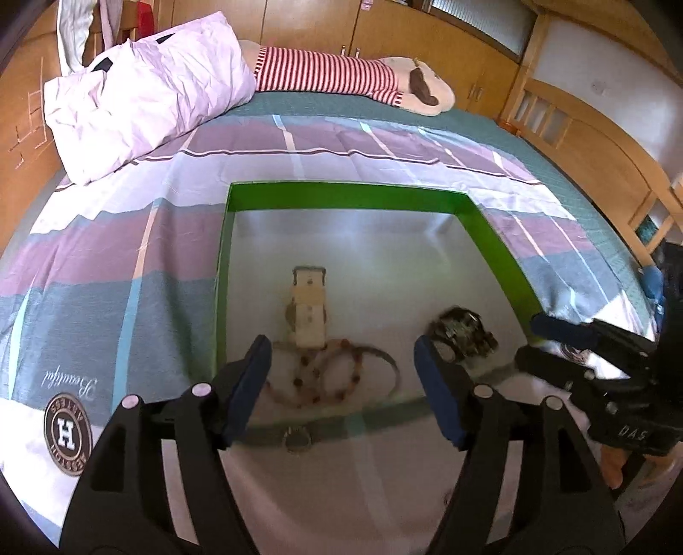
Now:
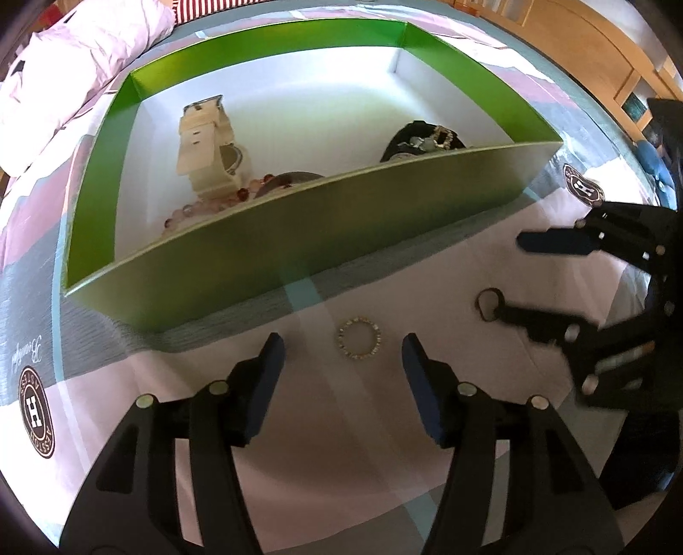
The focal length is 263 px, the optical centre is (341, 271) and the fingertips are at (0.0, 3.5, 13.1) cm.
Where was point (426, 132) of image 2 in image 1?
[459, 315]
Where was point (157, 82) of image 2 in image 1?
[255, 201]
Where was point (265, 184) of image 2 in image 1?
[343, 346]
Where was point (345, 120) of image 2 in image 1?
[401, 289]
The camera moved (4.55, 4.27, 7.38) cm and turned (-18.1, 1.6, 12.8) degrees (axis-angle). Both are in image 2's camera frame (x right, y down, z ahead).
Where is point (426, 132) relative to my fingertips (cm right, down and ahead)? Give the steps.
Same point in image 1: (459, 315)
Lens distortion: too large to triangulate
Depth by eye ~ 16.0 cm
Right of the camera ~ 6.0 cm
Down from the camera ~ -9.8 cm
From the fingertips = (right, down, depth) - fingertips = (6.0, -9.8, 16.0) - (0.0, 3.5, 13.1) = (6.0, -13.3, 2.9) cm
Would the fingertips close on that exact spot? no
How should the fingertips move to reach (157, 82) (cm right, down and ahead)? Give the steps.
Same point in image 1: (255, 201)
Lens distortion: too large to triangulate
Depth by eye ~ 13.7 cm
Right of the camera ~ -15.7 cm
Down from the camera ~ -16.2 cm
From the fingertips = (right, down, depth) - fingertips = (-15.7, -16.2, 13.7) - (0.0, 3.5, 13.1) = (-15.7, -19.7, 0.6) cm
Would the fingertips close on that exact spot? no
